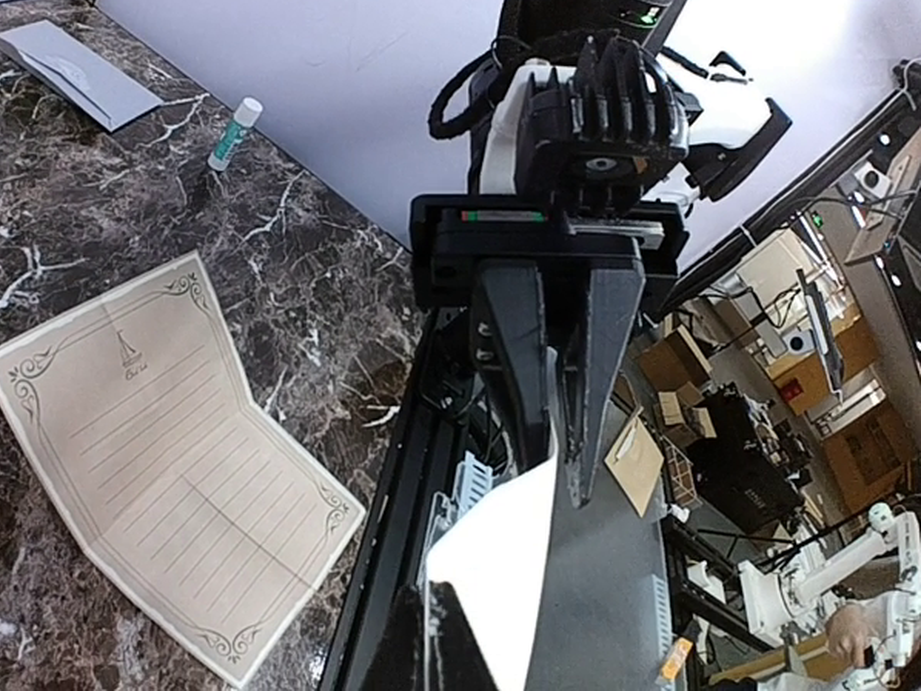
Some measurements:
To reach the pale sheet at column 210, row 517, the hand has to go left.
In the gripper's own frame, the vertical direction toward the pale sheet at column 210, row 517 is down.
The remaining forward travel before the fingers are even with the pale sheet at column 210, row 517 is 178 mm.
